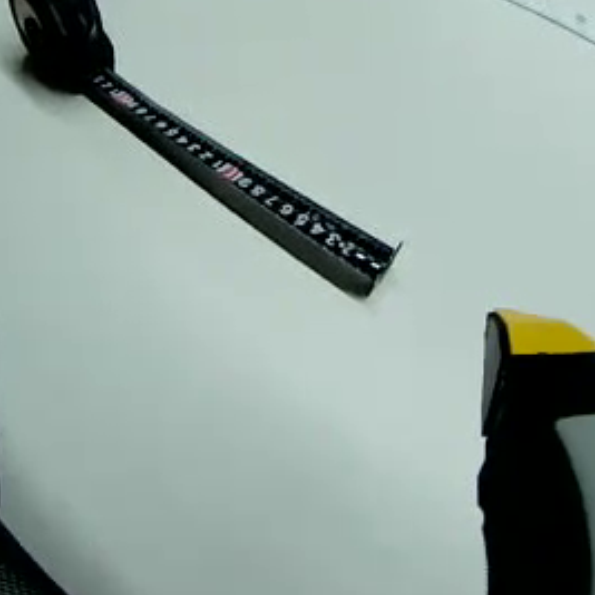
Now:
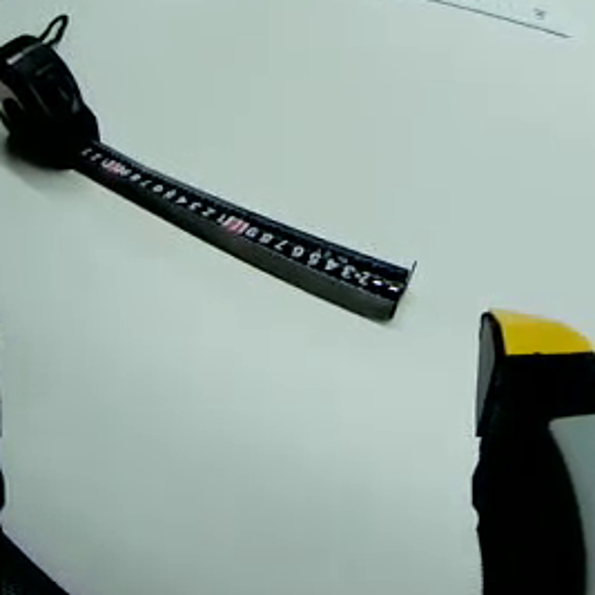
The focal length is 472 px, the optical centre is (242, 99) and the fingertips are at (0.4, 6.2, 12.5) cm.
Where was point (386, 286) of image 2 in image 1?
[368, 262]
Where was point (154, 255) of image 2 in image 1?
[149, 193]
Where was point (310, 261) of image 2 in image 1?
[297, 222]
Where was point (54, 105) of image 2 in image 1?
[72, 29]
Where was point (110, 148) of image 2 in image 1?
[121, 78]
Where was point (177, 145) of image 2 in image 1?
[190, 87]
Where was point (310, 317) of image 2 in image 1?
[291, 281]
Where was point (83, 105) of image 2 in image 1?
[102, 33]
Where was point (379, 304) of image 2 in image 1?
[358, 278]
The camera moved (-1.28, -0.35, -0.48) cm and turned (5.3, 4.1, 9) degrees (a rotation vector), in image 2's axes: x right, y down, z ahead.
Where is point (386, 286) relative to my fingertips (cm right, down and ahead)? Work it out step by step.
In image 1: (368, 262)
Lens distortion: too large to triangulate
Depth by eye: about 21.6 cm
Right of the camera: about 7.2 cm
Down from the camera: about 9.4 cm
Offset = (right, down, depth) - fingertips = (7.2, 9.4, 21.6) - (0.4, 6.2, 12.5) = (6.8, 3.2, 9.1) cm
Between the fingers? no
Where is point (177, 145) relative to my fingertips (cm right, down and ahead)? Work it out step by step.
In image 1: (190, 87)
Lens distortion: small
With the camera's turn undone = (190, 87) rotated by (-5.3, -4.1, -9) degrees = (158, 142)
Parallax in x = 158 - 177 = -19 px
Pixels from centre = 158 - 242 = -84 px
Depth = (focal length * move right - pixels from centre * move ahead) / parallax = (472 * (-1.28) - (-84) * (-0.48)) / (-19) = (-604.16 - 40.32) / (-19) = -644.48 / (-19) = 33.9 cm
Right of the camera = (x - centre x) * depth / focal length = (177 - 242) * 33.9 / 472 = -4.7 cm
Down from the camera = (y - centre y) * depth / focal length = (145 - 99) * 33.9 / 472 = 3.3 cm
Offset = (right, down, depth) - fingertips = (-4.7, 3.3, 33.9) - (0.4, 6.2, 12.5) = (-5.1, -2.9, 21.4) cm
Between the fingers? no
